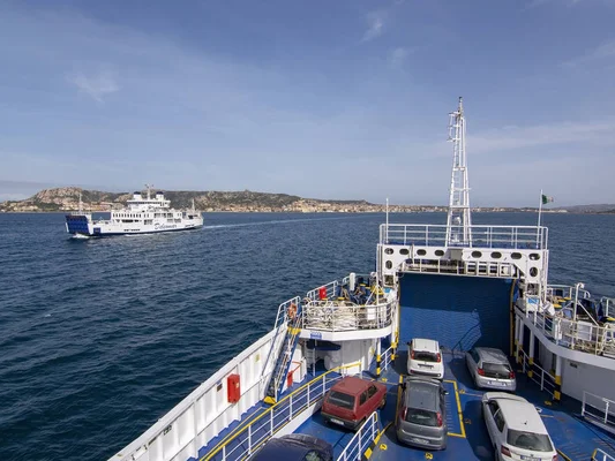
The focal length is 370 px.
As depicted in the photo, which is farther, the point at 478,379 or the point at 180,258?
the point at 180,258

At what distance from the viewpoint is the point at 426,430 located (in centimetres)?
984

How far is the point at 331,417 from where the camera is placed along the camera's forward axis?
10.9m

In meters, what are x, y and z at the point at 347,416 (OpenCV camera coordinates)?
(1.16, 5.37, 10.60)

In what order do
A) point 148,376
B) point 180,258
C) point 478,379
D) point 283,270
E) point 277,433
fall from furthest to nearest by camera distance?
point 180,258, point 283,270, point 148,376, point 478,379, point 277,433

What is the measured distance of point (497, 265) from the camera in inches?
645

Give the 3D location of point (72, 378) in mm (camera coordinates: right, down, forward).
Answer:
(-13305, 8403, 20860)

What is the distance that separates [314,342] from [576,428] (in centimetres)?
871

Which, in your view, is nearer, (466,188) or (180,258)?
(466,188)

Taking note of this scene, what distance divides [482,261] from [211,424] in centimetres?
1243

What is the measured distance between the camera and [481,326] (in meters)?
16.6

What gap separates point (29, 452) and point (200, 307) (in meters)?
20.5

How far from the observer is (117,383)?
2028 cm

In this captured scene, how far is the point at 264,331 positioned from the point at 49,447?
604 inches

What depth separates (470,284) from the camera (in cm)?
1670

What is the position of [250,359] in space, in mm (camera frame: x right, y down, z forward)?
(-1849, 4224, 12070)

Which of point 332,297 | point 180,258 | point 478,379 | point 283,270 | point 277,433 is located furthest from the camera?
point 180,258

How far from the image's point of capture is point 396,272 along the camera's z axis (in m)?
17.1

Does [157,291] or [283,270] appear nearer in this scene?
[157,291]

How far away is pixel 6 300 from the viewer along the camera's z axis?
37.5 m

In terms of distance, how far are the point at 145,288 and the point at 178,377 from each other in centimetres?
2613

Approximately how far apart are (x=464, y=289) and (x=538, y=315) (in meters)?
3.18

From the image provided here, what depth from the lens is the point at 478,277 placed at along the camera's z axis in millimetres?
16375
